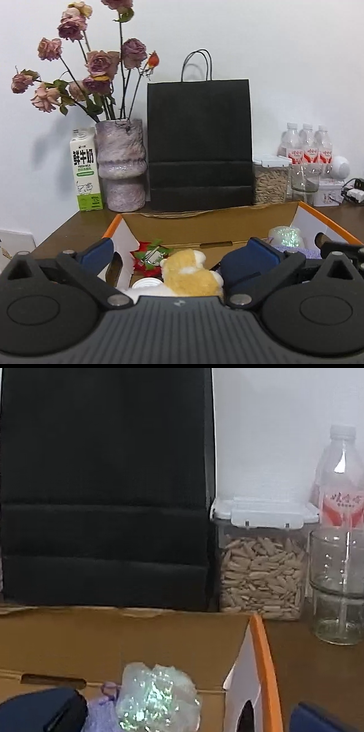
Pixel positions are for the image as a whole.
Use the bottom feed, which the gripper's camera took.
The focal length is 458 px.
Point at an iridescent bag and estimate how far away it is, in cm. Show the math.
Position in the image: (159, 720)
Edges: (115, 709), (200, 719)
Size in pixels = sqrt((200 - 115)**2 + (719 - 709)**2) = 86 px
Real size ~ 5.4 cm
Distance = focal length * real size / size in pixels = 458 * 5.4 / 86 = 28.8 cm
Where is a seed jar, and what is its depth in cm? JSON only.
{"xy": [260, 564], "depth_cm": 49.1}
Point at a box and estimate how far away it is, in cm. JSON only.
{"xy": [266, 674], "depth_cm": 24.9}
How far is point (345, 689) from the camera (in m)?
0.363
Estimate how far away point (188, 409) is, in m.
0.448
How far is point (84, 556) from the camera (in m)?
0.532
